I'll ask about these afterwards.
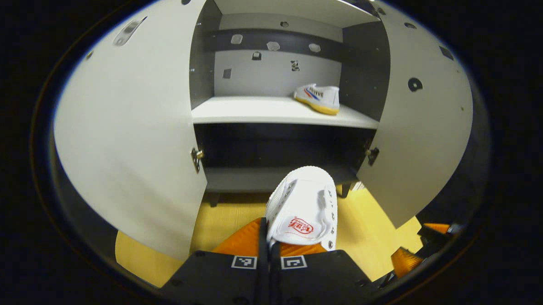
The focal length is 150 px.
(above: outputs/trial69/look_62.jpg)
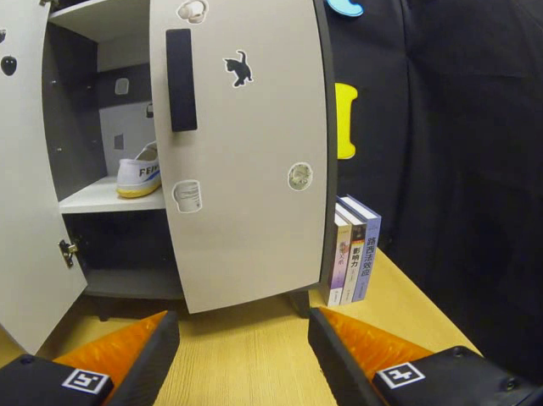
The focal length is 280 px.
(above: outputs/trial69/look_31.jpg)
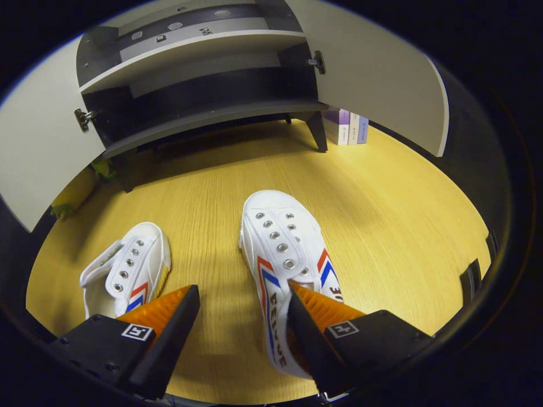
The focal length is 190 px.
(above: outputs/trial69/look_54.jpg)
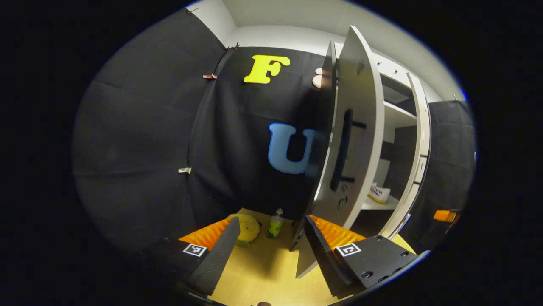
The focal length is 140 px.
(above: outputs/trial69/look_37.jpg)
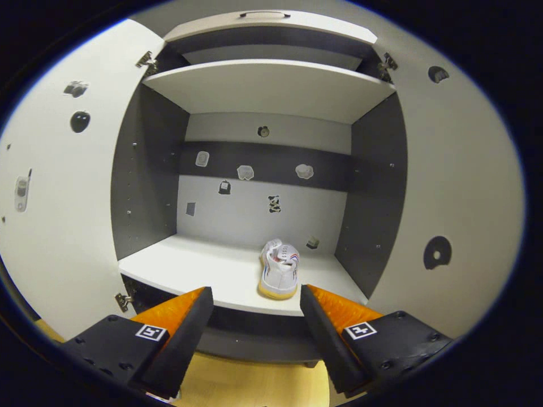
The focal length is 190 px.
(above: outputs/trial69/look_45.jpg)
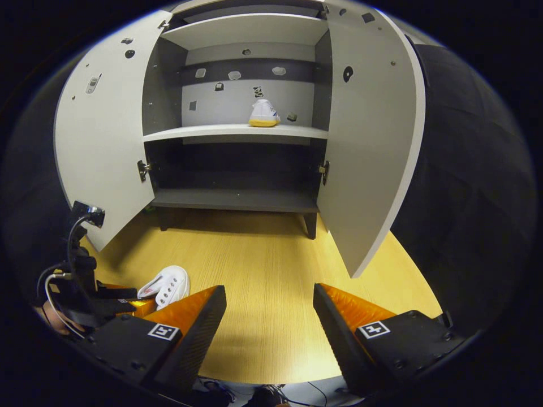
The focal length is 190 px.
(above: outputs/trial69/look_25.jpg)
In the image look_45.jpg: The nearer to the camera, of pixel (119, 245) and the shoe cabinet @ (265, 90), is pixel (119, 245).
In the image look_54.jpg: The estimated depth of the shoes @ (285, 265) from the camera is 141 mm.
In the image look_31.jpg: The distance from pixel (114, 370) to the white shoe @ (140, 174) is 403 mm.
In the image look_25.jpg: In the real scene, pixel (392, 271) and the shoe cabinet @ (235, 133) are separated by 574 mm, point to point.
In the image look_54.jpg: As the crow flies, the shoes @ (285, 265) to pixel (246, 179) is 220 mm.
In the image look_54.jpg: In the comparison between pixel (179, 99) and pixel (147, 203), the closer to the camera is pixel (147, 203).
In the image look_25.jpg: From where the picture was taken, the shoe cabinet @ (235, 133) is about 360 mm away.
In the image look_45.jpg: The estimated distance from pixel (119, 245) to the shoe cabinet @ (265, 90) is 492 mm.
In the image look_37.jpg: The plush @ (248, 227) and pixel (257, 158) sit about 447 mm from each other.
